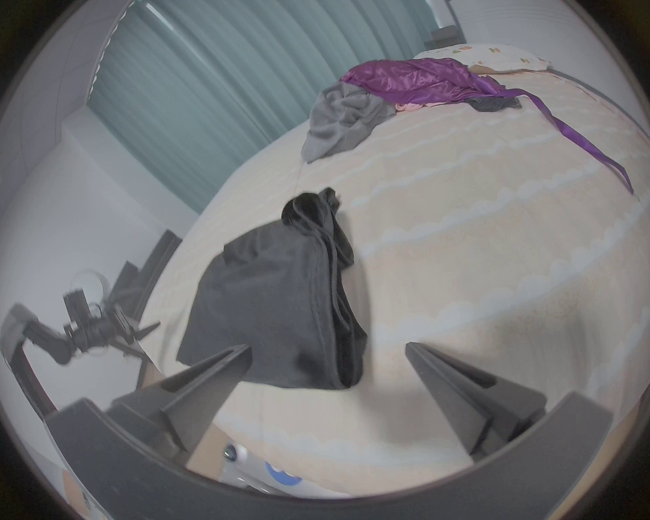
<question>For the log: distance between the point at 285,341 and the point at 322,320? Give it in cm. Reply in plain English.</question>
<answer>I'd say 4.2 centimetres.</answer>
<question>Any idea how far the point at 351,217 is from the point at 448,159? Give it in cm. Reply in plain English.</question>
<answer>Approximately 13.6 centimetres.</answer>
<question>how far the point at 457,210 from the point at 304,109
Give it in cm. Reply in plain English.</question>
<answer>Around 161.7 centimetres, point to point.</answer>
